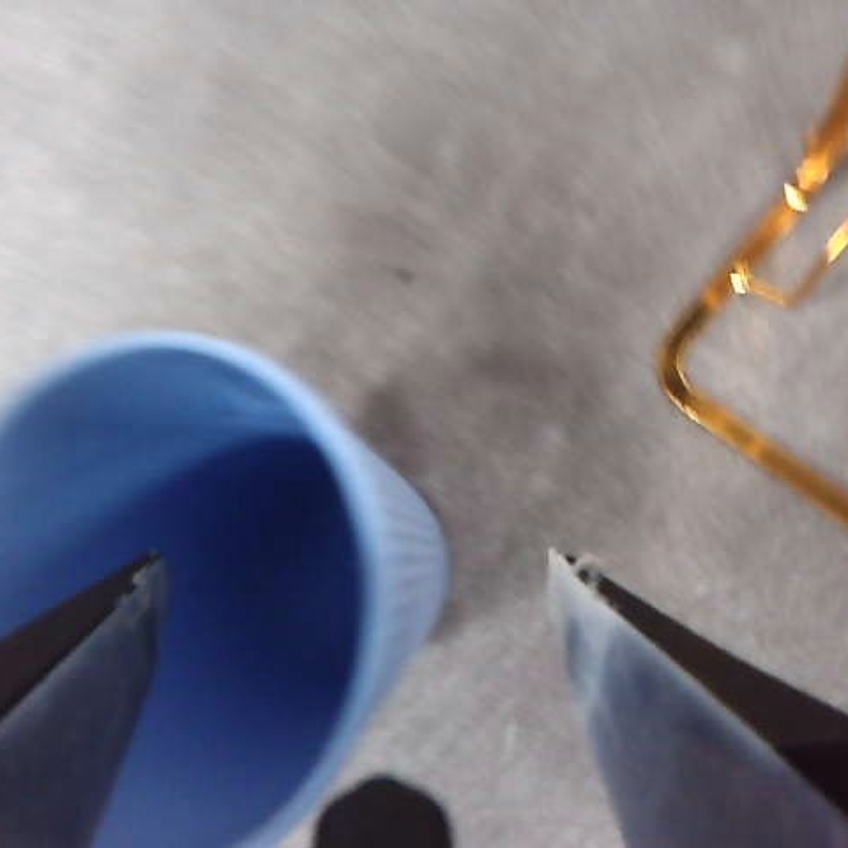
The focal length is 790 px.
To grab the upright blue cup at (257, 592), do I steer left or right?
left

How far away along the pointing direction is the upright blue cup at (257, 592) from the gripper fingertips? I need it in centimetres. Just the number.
7.1

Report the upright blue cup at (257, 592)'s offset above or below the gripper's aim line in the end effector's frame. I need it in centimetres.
5.0 down

